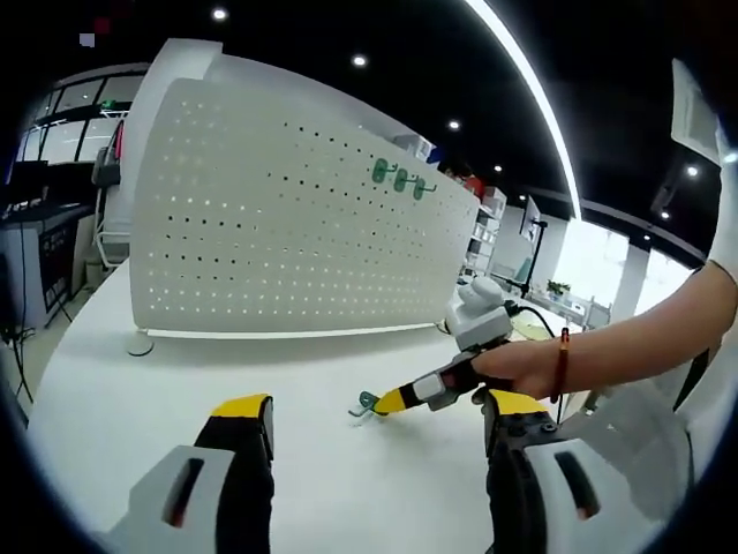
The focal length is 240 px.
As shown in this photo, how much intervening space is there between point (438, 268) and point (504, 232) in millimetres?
5187

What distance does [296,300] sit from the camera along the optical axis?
389 mm

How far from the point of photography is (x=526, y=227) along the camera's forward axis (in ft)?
5.92

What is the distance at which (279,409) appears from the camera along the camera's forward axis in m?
0.24

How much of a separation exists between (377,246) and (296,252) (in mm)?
154

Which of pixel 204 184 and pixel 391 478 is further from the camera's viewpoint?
pixel 204 184

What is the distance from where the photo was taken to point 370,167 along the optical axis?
0.38 metres

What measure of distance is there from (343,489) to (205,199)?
0.37 metres

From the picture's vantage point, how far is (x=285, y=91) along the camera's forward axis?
6.562 ft

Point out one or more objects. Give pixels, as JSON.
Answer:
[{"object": "white bench", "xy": [173, 381]}]

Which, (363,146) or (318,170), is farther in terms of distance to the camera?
(363,146)

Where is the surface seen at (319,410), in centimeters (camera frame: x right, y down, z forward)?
(-6.6, 15.5, 26.3)

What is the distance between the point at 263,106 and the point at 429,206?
0.37 meters

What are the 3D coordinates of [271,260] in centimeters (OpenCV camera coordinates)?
(-15.3, -3.3, 33.9)

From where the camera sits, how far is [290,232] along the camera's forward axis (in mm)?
343

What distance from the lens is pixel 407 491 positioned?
0.17m

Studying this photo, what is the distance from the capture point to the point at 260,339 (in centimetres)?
36.5

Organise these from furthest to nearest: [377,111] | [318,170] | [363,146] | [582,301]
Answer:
[582,301] > [377,111] > [363,146] > [318,170]
